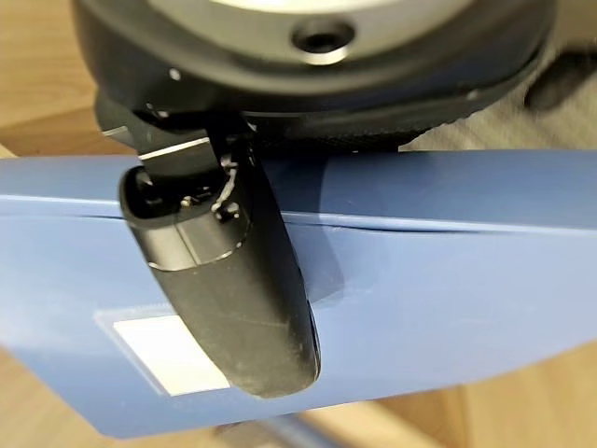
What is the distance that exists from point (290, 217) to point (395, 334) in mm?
88

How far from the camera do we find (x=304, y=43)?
4.2cm

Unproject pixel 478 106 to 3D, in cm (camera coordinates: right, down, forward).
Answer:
(3.7, -2.6, 5.8)

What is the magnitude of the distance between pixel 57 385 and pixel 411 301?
0.189 metres

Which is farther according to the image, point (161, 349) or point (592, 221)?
point (161, 349)

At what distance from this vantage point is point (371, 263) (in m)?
0.098

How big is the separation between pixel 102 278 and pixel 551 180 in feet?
0.555

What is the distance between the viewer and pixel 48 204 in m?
0.086

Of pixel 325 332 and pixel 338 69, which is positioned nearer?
pixel 338 69

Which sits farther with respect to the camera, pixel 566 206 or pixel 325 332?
pixel 325 332

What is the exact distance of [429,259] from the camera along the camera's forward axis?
0.097 metres

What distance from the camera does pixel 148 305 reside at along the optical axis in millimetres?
115

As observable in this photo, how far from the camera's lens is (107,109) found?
5.9 cm

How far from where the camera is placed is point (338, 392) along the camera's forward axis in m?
0.184

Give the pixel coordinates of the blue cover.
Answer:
(420, 280)

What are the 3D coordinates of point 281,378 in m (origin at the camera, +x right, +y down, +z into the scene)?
(-0.005, 0.046, 0.088)

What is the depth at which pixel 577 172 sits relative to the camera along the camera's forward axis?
105mm

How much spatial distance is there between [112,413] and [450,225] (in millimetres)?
230
